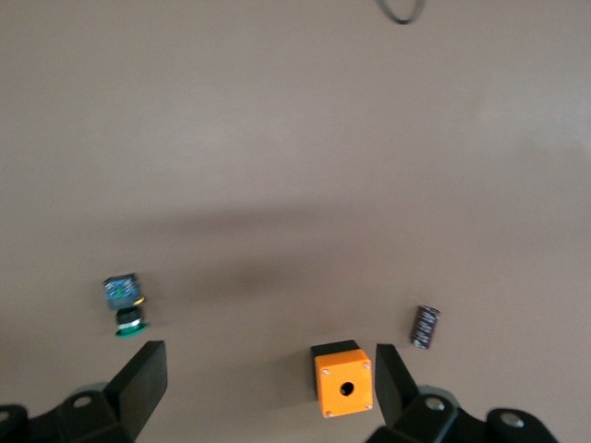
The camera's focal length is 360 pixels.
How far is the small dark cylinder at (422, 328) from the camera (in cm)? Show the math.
Real size ≈ 6.7 cm
Endpoints: (417, 347), (430, 306)
Apparent size = sqrt((430 - 417)^2 + (347 - 306)^2) = 43 px
Depth = focal length * real size / apparent size = 360 * 6.7 / 43 = 56.1 cm
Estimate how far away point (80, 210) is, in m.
0.460
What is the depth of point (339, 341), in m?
0.554
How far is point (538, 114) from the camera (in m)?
0.557
